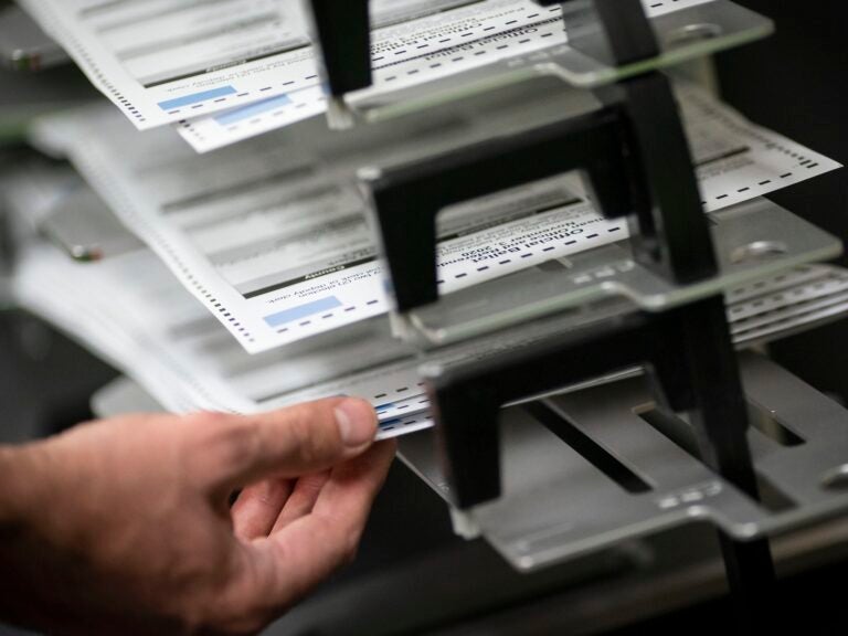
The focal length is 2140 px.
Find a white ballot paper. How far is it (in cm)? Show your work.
Pixel: (324, 240)
Edge pixels: (125, 223), (831, 168)
Size in the image = √((831 − 125)² + (223 − 168)²) = 708 px
True size ≈ 27.4 cm
Depth = focal length × true size ÷ size in the image = 2140 × 27.4 ÷ 708 = 82.8 cm
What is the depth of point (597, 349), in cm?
67.6
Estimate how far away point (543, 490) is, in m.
0.70
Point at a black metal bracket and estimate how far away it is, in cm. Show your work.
Pixel: (489, 175)
Edge pixels: (381, 234), (624, 135)
Size in the image = √((624 − 381)² + (234 − 135)²) = 262 px
True size ≈ 8.2 cm
Depth = focal length × true size ÷ size in the image = 2140 × 8.2 ÷ 262 = 67.0 cm
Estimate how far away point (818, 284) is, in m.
0.76
